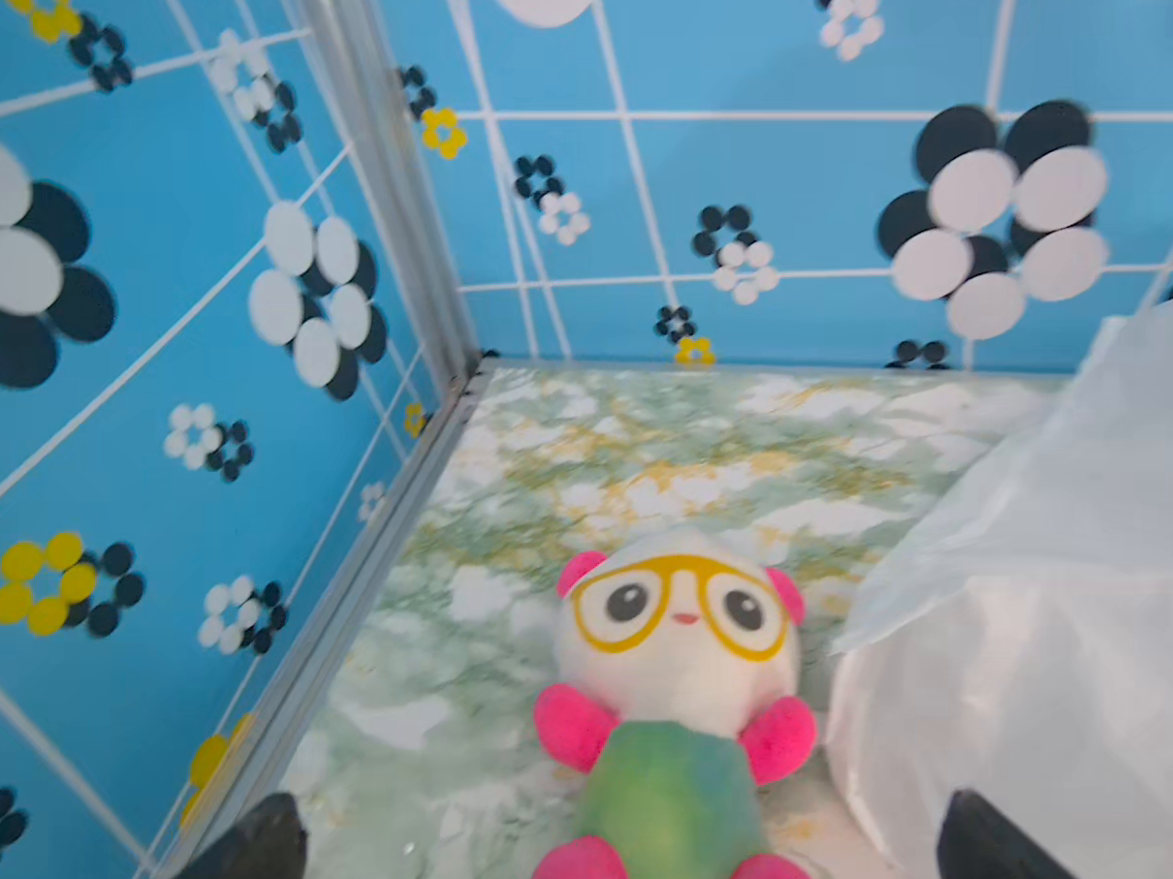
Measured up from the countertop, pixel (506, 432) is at 0.0 centimeters.
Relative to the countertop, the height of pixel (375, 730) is 0.0 centimeters.
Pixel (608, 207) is 12.1 centimeters above the countertop.
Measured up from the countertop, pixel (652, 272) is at 6.6 centimeters.
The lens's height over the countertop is 34.3 centimeters.
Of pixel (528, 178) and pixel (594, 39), pixel (594, 39) is higher.
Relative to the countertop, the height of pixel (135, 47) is 29.1 centimeters.
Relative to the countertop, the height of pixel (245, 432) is 9.8 centimeters.
